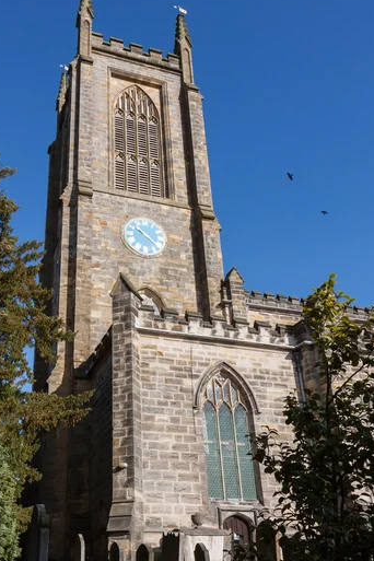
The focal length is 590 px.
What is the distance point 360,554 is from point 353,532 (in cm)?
26

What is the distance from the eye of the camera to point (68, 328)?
20.3 m

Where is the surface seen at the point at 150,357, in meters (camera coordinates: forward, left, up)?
(15.19, 0.94, -1.96)

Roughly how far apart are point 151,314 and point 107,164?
1215cm

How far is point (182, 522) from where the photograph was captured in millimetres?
13206

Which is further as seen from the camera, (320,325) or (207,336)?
(207,336)

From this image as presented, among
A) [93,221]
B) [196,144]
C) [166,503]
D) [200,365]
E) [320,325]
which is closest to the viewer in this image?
[320,325]

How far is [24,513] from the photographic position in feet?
43.2

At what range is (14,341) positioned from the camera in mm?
14415

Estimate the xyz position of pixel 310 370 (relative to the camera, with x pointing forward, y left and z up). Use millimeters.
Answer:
(16273, -3379, -2464)

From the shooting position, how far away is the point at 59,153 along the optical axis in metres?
30.6

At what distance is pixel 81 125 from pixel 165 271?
768cm

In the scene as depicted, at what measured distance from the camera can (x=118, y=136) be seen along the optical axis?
1090 inches

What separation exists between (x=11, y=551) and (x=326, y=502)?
18.3 feet

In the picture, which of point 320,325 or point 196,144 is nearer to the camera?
point 320,325

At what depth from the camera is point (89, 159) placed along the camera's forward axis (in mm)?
25000

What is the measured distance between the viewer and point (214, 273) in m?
23.8

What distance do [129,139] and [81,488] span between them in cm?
1664

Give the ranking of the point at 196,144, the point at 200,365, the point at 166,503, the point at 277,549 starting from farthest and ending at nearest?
the point at 196,144 → the point at 200,365 → the point at 166,503 → the point at 277,549

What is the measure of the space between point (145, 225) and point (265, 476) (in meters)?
12.6

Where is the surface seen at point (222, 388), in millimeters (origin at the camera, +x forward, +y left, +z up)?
(15800, -949, -2892)

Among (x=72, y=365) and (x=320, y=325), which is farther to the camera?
(x=72, y=365)

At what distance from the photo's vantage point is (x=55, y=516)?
55.5 feet
